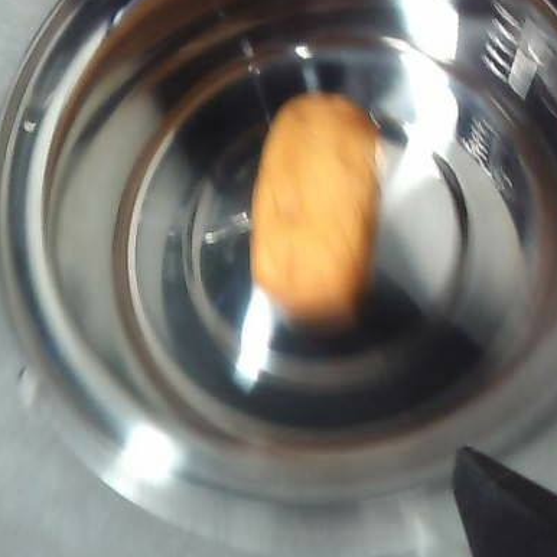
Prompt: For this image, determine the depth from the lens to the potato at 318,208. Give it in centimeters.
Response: 25.5 cm

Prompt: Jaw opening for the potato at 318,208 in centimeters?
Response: 5.0 cm

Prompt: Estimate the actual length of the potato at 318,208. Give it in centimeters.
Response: 9.8 cm

